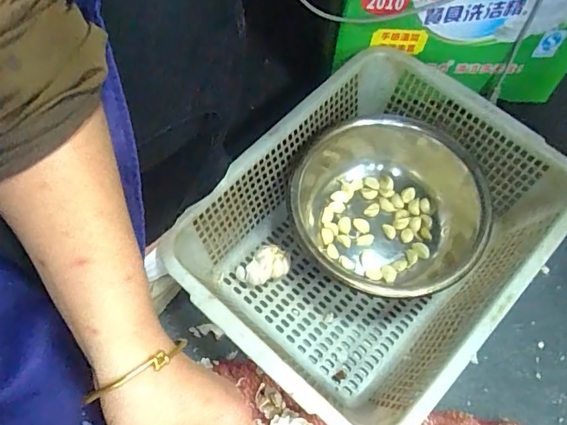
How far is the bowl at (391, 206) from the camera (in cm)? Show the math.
Opposite edges: (289, 206), (492, 206)
True span ≈ 29.8 cm
Span in pixels = 492 − 289 = 203 px
Focal length ≈ 470 px
Distance = focal length × true span / span in pixels = 470 × 29.8 / 203 = 69.0 cm
